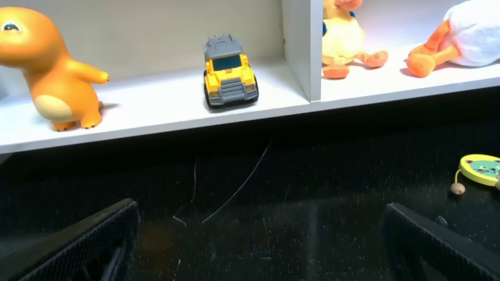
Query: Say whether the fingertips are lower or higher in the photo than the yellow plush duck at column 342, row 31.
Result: Lower
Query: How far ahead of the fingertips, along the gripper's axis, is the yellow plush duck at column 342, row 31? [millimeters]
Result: Approximately 314 millimeters
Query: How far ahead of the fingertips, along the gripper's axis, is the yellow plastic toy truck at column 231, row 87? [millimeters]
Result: Approximately 209 millimeters
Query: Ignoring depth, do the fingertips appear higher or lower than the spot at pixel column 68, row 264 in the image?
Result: Higher
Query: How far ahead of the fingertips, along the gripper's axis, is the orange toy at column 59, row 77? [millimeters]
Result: Approximately 201 millimeters
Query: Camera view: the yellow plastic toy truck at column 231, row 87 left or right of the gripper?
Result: Left
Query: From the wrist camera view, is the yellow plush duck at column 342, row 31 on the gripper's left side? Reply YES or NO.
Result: NO
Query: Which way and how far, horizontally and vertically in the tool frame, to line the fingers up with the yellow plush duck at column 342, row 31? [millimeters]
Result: Right by 114 millimeters and up by 54 millimeters
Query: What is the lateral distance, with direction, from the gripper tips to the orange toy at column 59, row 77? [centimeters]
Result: Left by 22.2 centimeters
